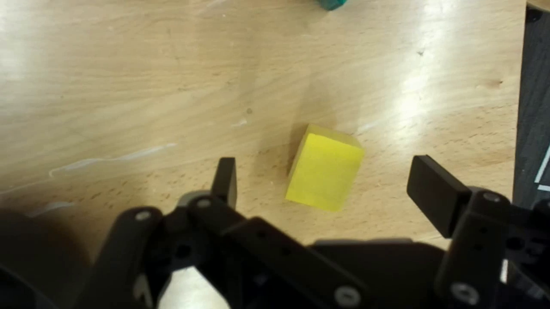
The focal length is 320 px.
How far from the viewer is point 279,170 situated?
8.47 inches

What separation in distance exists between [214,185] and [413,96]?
0.15 meters

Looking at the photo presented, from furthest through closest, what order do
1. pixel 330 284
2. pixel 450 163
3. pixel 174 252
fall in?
pixel 450 163 > pixel 174 252 > pixel 330 284

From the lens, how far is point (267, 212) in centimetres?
22.3

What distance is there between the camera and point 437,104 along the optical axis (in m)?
0.21

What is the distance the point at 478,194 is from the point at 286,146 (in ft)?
0.38

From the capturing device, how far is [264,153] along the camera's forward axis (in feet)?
0.69

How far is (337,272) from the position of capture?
0.236 feet

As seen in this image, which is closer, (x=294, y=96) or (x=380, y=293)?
(x=380, y=293)

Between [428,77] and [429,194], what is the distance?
0.320 ft

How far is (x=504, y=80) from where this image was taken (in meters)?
0.21

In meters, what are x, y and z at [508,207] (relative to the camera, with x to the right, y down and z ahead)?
(0.083, 0.019, 0.113)

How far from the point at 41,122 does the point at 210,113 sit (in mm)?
103

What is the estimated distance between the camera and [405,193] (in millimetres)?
227

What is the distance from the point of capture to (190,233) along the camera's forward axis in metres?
0.11

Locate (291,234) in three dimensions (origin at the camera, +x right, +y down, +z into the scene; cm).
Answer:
(1.1, 5.7, 22.9)

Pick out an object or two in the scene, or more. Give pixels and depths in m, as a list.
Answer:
- yellow block [327, 169]: 0.182 m

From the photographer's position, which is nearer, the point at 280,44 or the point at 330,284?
the point at 330,284
